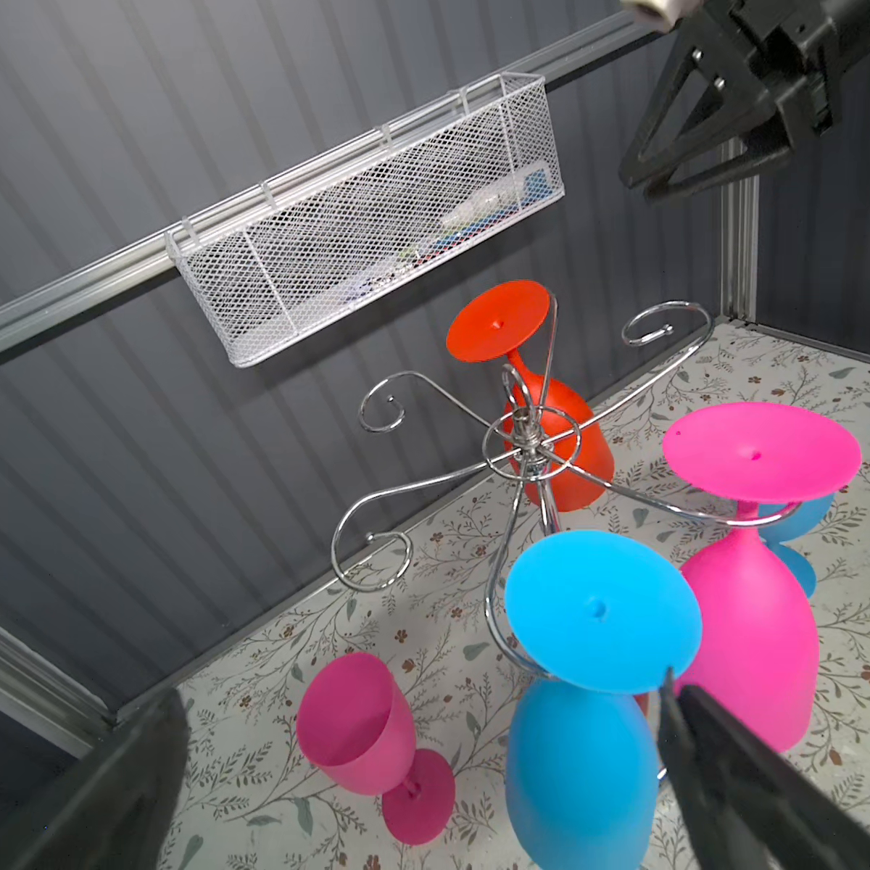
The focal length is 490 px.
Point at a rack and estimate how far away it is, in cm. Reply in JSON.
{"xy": [442, 185], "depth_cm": 50.8}
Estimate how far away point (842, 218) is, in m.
0.68
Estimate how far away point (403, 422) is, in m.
0.71
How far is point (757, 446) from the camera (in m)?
0.23
